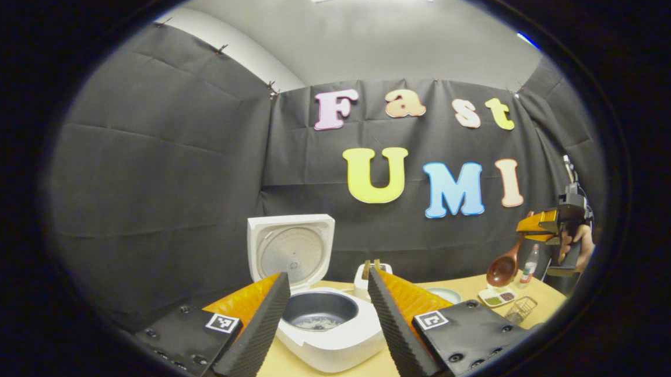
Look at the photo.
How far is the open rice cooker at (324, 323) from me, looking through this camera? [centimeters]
42.8 cm
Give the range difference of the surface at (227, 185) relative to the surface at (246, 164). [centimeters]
-14.2 cm
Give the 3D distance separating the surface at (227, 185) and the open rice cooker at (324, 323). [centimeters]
86.2 cm
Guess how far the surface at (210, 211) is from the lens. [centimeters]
75.5 cm
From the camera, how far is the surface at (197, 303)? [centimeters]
53.7 cm
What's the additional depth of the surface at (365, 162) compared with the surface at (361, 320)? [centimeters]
65.7 cm
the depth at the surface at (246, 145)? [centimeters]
102.6 cm
